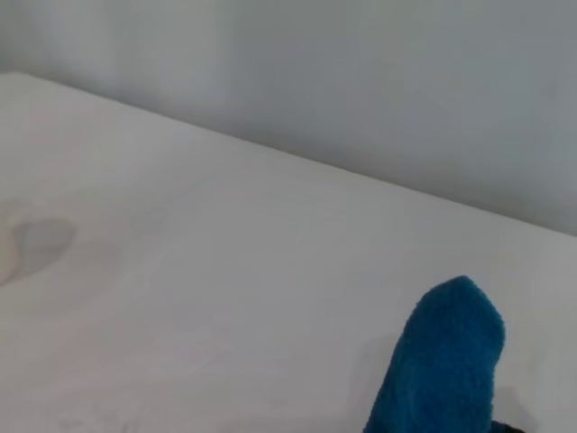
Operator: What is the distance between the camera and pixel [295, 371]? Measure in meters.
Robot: approx. 0.31 meters
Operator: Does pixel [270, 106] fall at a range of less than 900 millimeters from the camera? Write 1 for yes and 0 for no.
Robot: 1
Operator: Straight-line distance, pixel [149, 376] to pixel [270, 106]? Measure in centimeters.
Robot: approx. 28 centimeters
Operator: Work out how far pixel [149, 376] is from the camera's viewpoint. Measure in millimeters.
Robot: approx. 316 millimeters
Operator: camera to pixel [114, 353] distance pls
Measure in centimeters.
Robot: approx. 33 centimeters
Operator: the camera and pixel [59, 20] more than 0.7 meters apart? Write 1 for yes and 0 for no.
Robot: 0
